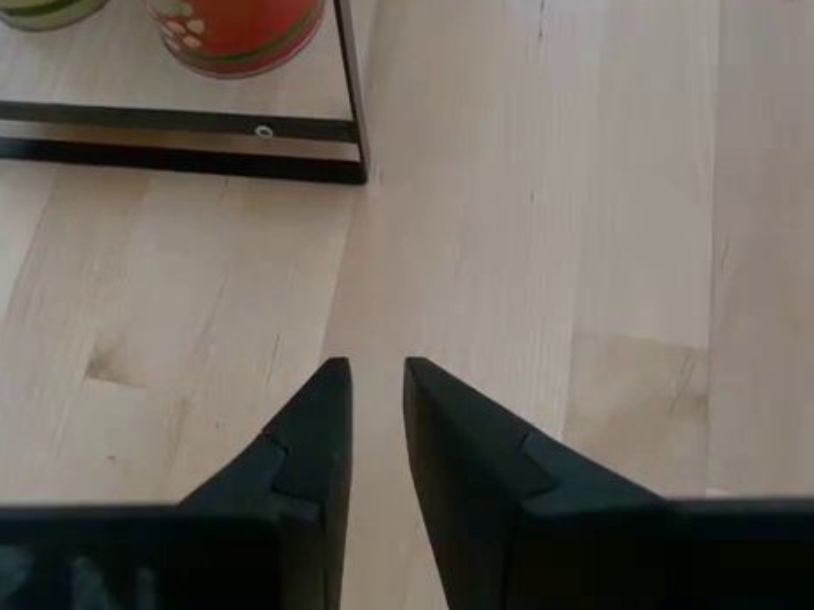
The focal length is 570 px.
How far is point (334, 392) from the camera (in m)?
0.089
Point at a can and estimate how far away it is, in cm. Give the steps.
Position in the image: (236, 25)
Edges: (159, 28), (317, 28)
Size in the image = 317 - 159 = 158 px
Physical size ≈ 5.6 cm
Depth = focal length × physical size / size in the image = 570 × 5.6 / 158 = 20.2 cm
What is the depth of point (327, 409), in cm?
8.2
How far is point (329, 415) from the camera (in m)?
0.079
